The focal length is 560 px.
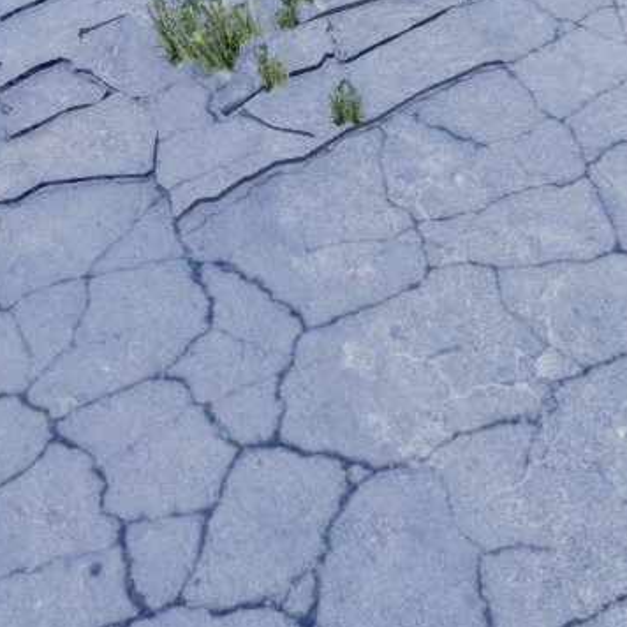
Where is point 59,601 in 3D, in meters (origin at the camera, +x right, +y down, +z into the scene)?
(-1.05, 1.21, 2.54)

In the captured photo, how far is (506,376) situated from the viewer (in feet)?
8.49

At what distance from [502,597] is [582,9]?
3.76m

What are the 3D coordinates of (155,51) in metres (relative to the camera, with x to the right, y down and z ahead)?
(-1.14, -1.93, 4.26)

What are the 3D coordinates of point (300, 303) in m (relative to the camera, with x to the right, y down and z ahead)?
(-0.05, -0.05, 3.00)

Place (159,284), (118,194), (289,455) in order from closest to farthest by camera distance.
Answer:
(289,455) → (159,284) → (118,194)

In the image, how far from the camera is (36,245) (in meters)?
3.56

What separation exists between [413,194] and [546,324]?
1.08 m

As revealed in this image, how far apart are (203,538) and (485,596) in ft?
3.95

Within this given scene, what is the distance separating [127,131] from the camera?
3.86m

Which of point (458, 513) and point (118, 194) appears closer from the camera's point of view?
point (458, 513)

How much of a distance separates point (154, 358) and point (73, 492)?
2.32ft

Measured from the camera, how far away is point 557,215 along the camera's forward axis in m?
2.95

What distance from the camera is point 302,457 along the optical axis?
261 centimetres

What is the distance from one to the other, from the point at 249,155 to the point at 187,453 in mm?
1809

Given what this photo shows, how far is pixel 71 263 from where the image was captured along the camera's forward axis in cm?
344

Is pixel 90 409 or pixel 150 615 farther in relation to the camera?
pixel 90 409

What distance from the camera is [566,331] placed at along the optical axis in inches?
103

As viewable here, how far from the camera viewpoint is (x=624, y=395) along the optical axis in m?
2.43

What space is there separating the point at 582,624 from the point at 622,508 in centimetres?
48

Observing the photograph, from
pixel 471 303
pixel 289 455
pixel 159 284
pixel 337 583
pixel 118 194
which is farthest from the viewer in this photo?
pixel 118 194

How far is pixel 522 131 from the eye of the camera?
3281 millimetres

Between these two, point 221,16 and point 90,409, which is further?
point 221,16
